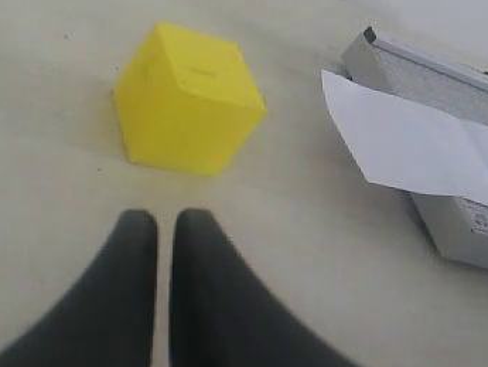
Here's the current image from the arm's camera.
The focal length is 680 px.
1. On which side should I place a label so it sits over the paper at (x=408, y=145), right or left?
Right
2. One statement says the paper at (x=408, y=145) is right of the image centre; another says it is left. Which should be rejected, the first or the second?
The second
